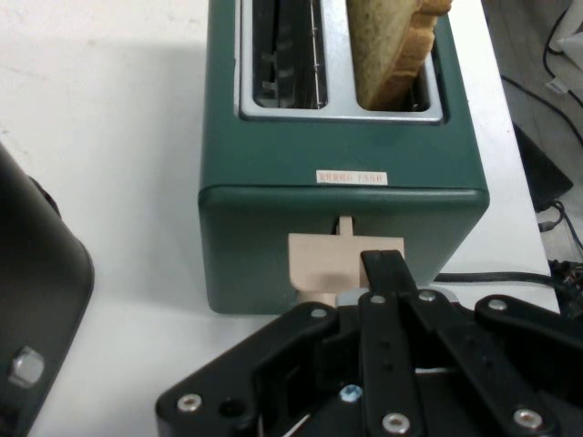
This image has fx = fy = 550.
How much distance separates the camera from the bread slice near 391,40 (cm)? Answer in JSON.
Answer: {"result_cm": 26.3}
